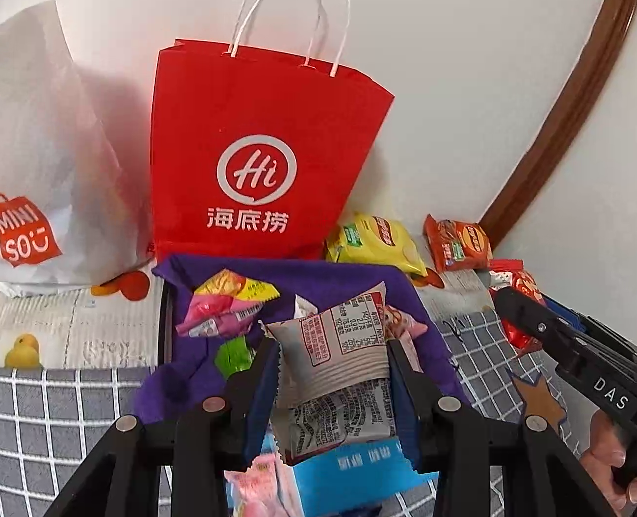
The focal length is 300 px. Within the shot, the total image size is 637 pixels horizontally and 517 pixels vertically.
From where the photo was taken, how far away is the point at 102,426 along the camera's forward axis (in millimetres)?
195

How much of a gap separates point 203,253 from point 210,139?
150 mm

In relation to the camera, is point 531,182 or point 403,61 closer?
point 403,61

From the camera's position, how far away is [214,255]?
0.36 m

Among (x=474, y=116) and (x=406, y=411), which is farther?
(x=474, y=116)

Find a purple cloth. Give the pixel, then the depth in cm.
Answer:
(286, 277), 39.6 cm

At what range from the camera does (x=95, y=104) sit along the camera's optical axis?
0.25 m

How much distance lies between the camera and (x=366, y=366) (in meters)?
0.10

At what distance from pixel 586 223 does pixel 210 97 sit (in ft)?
2.24

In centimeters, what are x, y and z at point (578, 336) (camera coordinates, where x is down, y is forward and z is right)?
(3.8, 10.5, 13.0)

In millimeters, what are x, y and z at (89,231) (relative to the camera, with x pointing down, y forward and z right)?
(-31, 247, -238)

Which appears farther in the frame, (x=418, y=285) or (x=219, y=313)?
(x=418, y=285)

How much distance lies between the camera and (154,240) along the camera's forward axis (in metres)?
0.33

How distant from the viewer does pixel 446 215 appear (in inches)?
24.35

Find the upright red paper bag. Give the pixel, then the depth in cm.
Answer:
(257, 150), 28.5 cm

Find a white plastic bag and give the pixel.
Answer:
[16, 150]

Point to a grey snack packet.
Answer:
(335, 365)

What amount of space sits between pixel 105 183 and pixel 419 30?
427mm

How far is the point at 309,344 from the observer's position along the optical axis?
0.12m

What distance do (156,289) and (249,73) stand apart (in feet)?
0.89

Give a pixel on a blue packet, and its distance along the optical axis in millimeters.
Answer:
(350,478), 195 millimeters

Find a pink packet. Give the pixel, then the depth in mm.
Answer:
(257, 489), 200 mm

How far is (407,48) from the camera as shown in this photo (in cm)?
32.7
